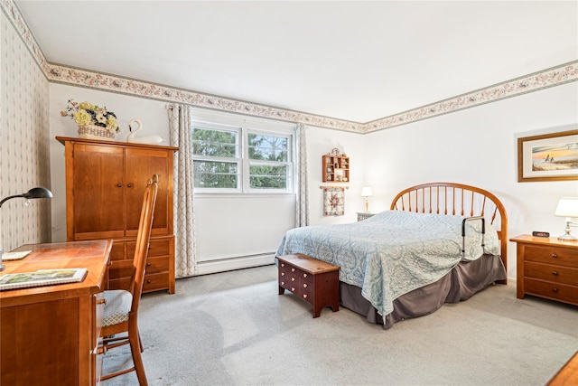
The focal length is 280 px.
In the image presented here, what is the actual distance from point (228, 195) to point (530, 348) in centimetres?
371

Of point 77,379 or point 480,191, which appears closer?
point 77,379

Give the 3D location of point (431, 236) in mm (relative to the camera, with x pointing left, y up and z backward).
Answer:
(-1578, -481, -3057)

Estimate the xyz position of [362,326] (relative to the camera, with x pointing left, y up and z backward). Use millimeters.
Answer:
(-651, -1182, -2436)

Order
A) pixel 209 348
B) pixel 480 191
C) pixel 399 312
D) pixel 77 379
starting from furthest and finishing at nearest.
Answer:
pixel 480 191, pixel 399 312, pixel 209 348, pixel 77 379

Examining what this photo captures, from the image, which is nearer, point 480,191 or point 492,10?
point 492,10

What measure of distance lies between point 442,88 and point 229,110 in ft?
10.2

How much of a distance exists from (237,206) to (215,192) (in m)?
0.42

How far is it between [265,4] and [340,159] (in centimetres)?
355

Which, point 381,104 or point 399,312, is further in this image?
point 381,104

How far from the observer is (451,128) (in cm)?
423

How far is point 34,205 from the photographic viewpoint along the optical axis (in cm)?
262

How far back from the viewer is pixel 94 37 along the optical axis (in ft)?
8.53

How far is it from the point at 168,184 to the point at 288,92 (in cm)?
209

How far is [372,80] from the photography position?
3.58 meters

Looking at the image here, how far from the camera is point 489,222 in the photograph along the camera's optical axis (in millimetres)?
3729

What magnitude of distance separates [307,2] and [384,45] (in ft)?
3.32

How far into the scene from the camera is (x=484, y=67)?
3.21m

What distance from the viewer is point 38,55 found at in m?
2.72

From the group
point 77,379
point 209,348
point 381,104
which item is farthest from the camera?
point 381,104

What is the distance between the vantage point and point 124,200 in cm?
300

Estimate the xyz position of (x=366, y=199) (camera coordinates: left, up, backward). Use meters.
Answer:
(-1.57, -0.13, -5.61)

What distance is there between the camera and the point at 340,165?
539cm
